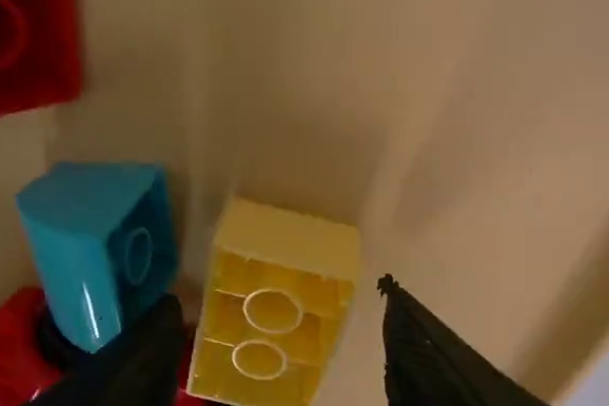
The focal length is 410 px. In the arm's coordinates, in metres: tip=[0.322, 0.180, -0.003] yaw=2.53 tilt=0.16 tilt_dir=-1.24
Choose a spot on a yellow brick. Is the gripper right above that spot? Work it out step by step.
Yellow brick: at (271, 312)
Going straight down, the gripper lands at: (284, 312)
Offset right in the picture ≈ -0.003 m
Offset up in the picture ≈ 0.000 m
Picture right, in the arm's axes = (cos(yaw), sin(yaw)) = (cos(2.53), sin(2.53)) = (-0.819, 0.574)
Picture up, in the arm's axes = (-sin(yaw), cos(yaw)) = (-0.574, -0.819)
Move = offset right · picture right + offset up · picture up = -0.003 · (-0.819, 0.574) + 0.000 · (-0.574, -0.819) = (0.002, -0.002) m
Target = tip + move = (0.322, 0.180) + (0.002, -0.002) = (0.324, 0.178) m
Distance to move = √(0.002² + (-0.002)²) = 0.003 m
Lined up (within 0.02 m)? 0.003 < 0.02, so yes
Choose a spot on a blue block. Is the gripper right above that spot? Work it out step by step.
Blue block: at (94, 245)
Going straight down, the gripper lands at: (284, 312)
Offset right in the picture ≈ -0.036 m
Offset up in the picture ≈ 0.022 m
Picture right, in the arm's axes = (cos(yaw), sin(yaw)) = (cos(2.53), sin(2.53)) = (-0.819, 0.574)
Picture up, in the arm's axes = (-sin(yaw), cos(yaw)) = (-0.574, -0.819)
Move = offset right · picture right + offset up · picture up = -0.036 · (-0.819, 0.574) + 0.022 · (-0.574, -0.819) = (0.017, -0.039) m
Target = tip + move = (0.322, 0.180) + (0.017, -0.039) = (0.339, 0.141) m
Distance to move = √(0.017² + (-0.039)²) = 0.043 m
Lined up (within 0.02 m)? 0.043 ≥ 0.02, so no
